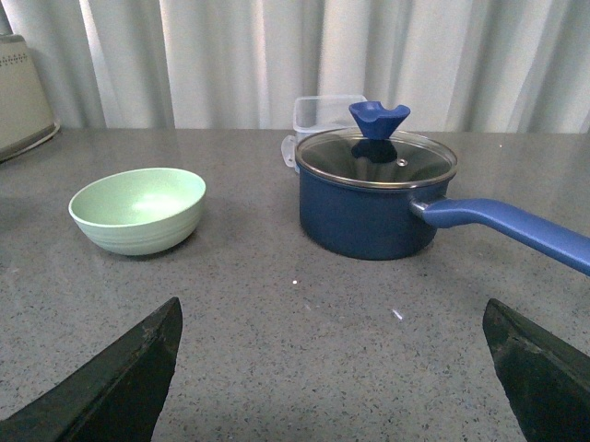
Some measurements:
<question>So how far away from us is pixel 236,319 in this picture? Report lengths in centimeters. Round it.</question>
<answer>31</answer>
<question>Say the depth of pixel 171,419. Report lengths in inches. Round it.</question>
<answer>9</answer>
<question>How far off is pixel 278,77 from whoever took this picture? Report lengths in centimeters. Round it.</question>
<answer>73</answer>
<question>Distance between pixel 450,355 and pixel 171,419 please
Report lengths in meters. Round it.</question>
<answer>0.20</answer>
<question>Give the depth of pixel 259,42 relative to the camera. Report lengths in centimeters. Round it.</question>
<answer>70</answer>
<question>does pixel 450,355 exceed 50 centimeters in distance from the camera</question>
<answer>No</answer>
